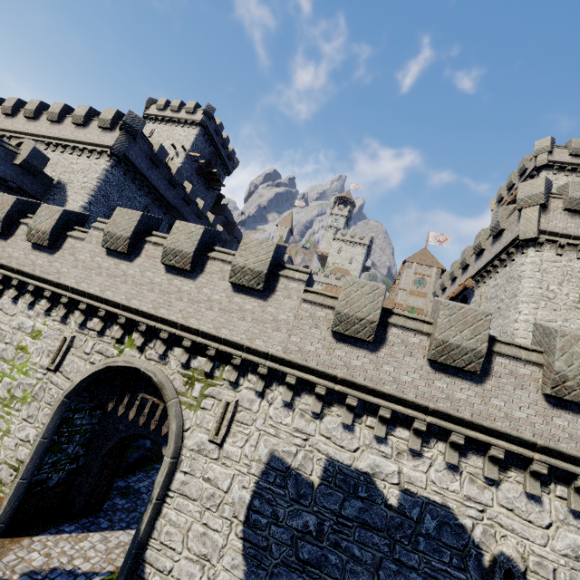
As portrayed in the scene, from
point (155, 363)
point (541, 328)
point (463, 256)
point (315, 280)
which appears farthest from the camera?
point (315, 280)

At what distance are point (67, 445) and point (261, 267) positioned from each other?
10.6 metres

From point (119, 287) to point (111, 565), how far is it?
978 cm

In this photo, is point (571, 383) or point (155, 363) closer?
point (571, 383)

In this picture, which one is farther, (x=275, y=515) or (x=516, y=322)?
(x=516, y=322)

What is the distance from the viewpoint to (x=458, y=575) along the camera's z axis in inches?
294

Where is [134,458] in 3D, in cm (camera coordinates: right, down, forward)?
(-897, 970, 1673)

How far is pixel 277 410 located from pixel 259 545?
3624 mm

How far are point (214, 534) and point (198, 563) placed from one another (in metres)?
0.85

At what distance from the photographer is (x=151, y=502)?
901 cm

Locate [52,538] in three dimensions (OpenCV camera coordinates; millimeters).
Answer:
(-8472, 8860, 10328)

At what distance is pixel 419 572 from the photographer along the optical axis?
300 inches

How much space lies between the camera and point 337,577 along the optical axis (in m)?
7.86

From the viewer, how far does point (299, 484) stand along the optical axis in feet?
28.6

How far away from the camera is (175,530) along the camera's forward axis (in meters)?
8.84

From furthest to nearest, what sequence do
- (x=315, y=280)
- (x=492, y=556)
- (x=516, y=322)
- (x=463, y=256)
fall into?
(x=315, y=280), (x=463, y=256), (x=516, y=322), (x=492, y=556)

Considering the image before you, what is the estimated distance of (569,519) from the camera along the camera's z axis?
24.4 ft

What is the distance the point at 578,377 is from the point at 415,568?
6599 mm

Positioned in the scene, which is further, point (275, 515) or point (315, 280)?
point (315, 280)

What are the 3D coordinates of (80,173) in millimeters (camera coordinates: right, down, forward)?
(-17238, -9568, 23828)

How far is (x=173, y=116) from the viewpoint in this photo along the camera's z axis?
41.6m

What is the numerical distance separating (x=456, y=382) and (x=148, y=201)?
29.4 metres

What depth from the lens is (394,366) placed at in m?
8.88
